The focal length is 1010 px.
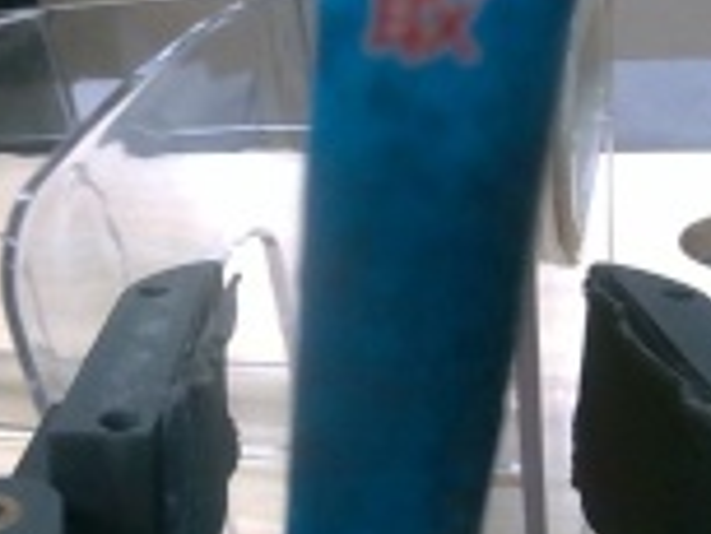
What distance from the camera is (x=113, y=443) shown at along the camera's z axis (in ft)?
0.233

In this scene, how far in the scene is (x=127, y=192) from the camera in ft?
0.626

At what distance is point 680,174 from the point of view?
418mm

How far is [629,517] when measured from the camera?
0.090 meters

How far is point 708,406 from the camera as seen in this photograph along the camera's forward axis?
0.078m
